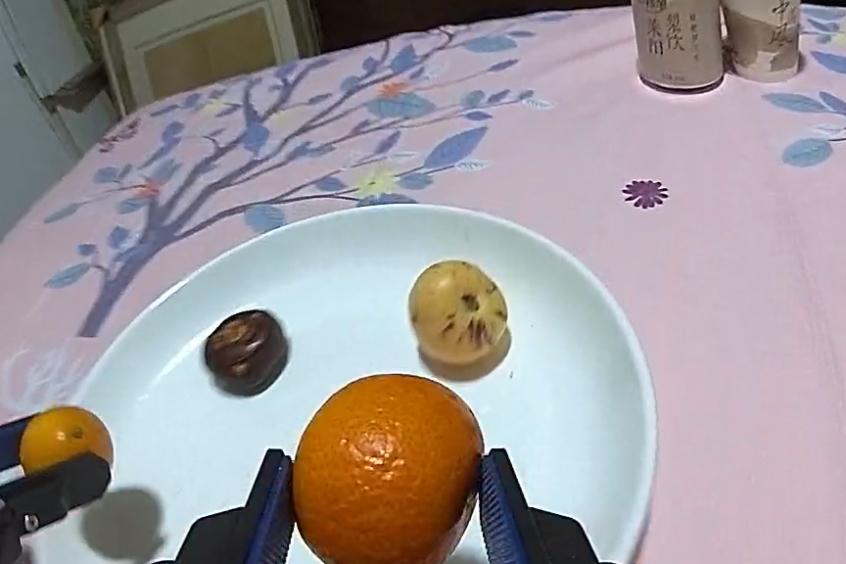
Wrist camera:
the yellow speckled fruit at (458,311) span across:
39 millimeters
the can at (676,6) observed depth:
329 millimeters
the yellow speckled fruit at (458,311) distance from lens:
232 millimeters
the orange at (393,448) distance from the can at (676,6):
369 millimeters
